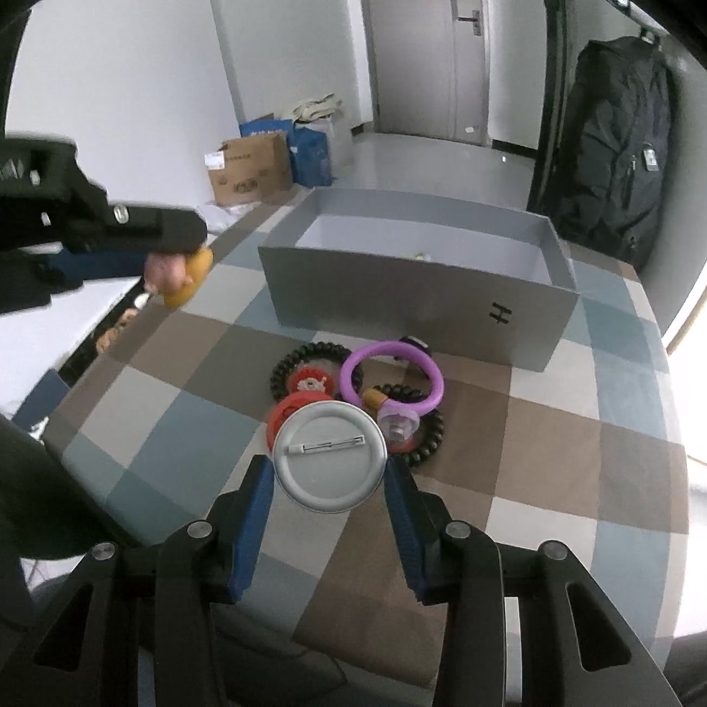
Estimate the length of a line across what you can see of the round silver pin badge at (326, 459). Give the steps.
Real size ≈ 4.1 cm
Opposite edges: (310, 510), (346, 403)
Size in pixels = √((346 − 310)² + (510 − 403)²) = 113 px
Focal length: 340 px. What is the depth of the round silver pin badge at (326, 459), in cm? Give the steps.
Distance = focal length × real size ÷ size in pixels = 340 × 4.1 ÷ 113 = 12.3 cm
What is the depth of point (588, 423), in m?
0.153
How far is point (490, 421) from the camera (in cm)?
16.5
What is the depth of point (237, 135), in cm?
105.4
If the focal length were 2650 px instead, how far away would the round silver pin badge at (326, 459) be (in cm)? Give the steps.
Distance = focal length × real size ÷ size in pixels = 2650 × 4.1 ÷ 113 = 96.2 cm
